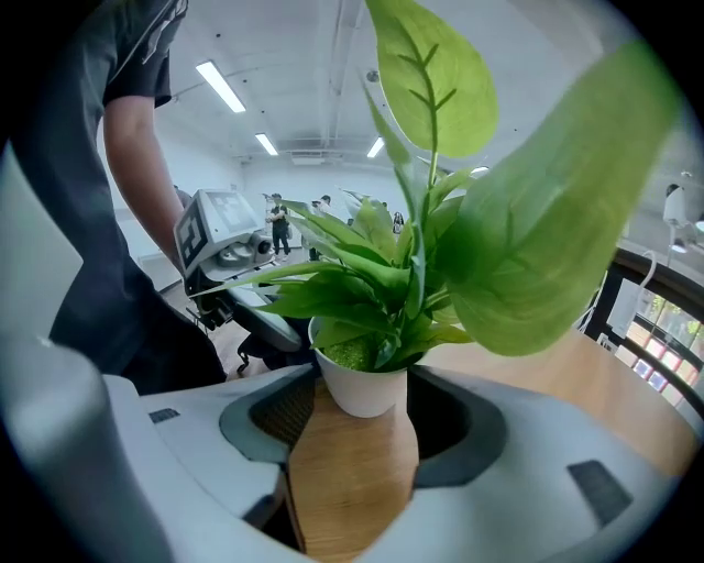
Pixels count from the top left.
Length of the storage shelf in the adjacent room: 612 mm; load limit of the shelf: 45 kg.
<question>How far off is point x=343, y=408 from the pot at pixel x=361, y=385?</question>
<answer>0.062 metres</answer>
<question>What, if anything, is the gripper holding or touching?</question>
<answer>The gripper's jaws are positioned around a potted plant with green leaves, at its white pot.</answer>
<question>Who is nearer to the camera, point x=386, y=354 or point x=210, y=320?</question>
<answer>point x=386, y=354</answer>
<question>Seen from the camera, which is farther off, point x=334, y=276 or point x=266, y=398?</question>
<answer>point x=334, y=276</answer>
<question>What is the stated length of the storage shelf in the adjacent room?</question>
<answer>612 mm</answer>
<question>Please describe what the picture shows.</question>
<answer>A wide-angle view from a gripper shows a leafy green plant on a wooden surface, with a person in dark clothing at the left beside a device bearing a black-and-white marker, and other people in the background of a white room with ceiling lights.</answer>
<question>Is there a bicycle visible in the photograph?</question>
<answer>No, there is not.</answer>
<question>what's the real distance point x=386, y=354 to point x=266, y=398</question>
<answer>0.089 metres</answer>
